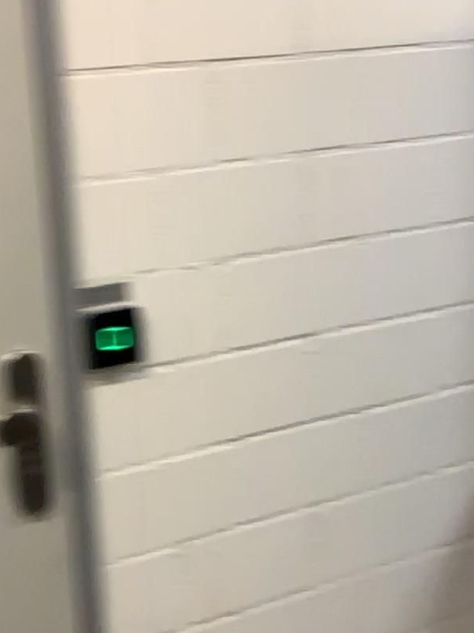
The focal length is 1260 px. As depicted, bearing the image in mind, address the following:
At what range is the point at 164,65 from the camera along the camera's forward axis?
1.82m

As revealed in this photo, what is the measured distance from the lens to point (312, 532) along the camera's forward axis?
6.92 feet

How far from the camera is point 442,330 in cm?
218

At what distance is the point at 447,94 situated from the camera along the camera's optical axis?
82.4 inches

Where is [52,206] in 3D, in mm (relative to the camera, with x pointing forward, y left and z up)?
(1749, 256, 152)

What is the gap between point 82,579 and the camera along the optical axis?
1.87 metres

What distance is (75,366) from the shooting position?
182cm

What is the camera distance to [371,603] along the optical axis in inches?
86.9

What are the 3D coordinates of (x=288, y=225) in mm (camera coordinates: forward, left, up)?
(1978, -80, 143)

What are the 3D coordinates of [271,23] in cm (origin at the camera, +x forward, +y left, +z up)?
(190, -5, 44)

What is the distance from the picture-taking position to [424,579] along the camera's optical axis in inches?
89.0

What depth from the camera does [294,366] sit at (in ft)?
6.66
